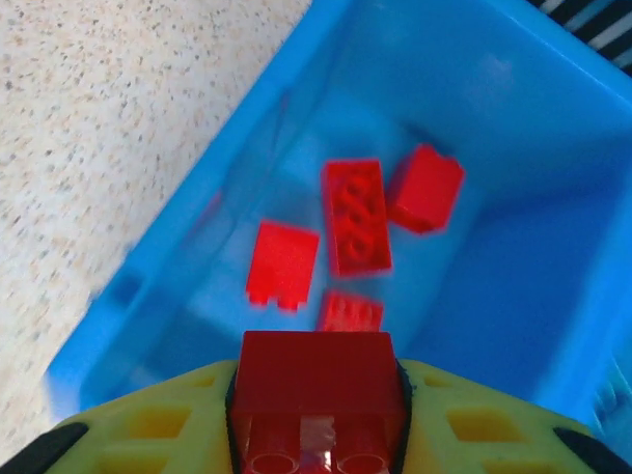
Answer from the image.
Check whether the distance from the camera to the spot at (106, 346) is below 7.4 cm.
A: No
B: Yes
A
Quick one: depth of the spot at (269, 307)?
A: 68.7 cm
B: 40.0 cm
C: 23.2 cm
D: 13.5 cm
C
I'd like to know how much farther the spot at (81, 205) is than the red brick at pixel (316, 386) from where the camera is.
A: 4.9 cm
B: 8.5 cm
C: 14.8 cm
C
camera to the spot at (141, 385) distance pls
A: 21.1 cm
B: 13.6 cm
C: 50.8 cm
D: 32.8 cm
A
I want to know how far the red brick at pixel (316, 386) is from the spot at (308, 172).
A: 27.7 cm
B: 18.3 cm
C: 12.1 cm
B
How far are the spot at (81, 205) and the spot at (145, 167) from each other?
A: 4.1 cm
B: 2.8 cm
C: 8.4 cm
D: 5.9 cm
A
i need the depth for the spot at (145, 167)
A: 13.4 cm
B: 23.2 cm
B
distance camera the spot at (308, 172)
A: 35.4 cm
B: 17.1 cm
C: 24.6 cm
C
